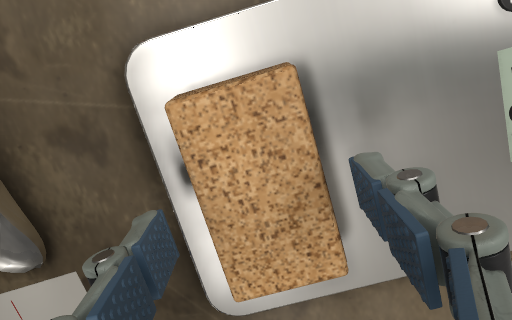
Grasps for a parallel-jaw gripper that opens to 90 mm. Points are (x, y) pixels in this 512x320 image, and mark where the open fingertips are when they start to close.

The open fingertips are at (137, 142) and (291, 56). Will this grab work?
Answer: No

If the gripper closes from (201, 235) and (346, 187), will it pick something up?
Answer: Yes

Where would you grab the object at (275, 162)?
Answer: [[186, 200], [340, 158]]

